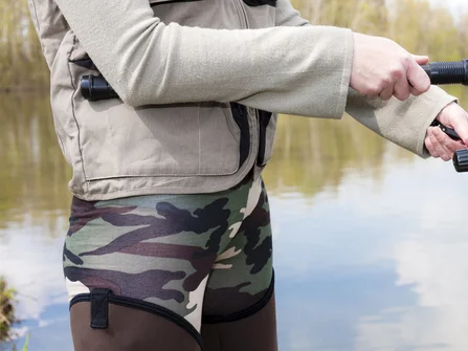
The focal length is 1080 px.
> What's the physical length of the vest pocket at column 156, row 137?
I'd guess 0.22 meters.
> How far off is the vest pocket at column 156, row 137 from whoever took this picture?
About 1.38 meters.
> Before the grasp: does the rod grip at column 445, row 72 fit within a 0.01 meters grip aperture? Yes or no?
No.
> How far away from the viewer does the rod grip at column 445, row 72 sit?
The camera is 1.48 meters from the rod grip at column 445, row 72.
